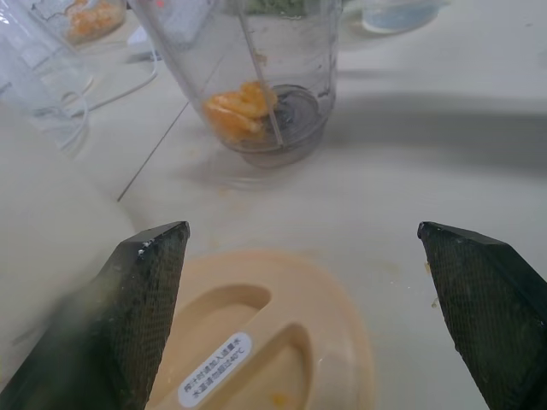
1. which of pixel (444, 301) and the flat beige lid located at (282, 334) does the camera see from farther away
The flat beige lid located at (282, 334).
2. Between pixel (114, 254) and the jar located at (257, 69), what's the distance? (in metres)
0.155 m.
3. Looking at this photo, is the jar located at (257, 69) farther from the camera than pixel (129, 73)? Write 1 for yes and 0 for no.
0
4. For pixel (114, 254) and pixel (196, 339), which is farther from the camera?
Pixel (196, 339).
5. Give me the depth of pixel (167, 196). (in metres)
0.281 m.
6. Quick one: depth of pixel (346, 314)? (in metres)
0.158 m.
